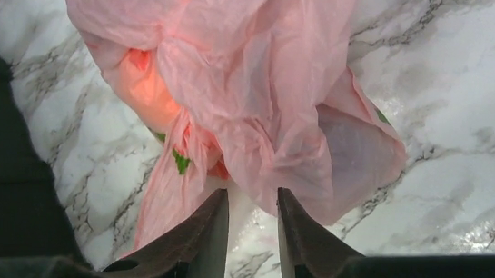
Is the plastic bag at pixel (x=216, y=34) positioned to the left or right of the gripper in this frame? Left.
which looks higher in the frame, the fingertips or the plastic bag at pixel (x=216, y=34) In the frame, the plastic bag at pixel (x=216, y=34) appears higher than the fingertips.
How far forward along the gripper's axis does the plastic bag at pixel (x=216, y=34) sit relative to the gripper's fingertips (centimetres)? 6.4 cm along the approach axis.
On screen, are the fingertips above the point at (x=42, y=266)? Yes.
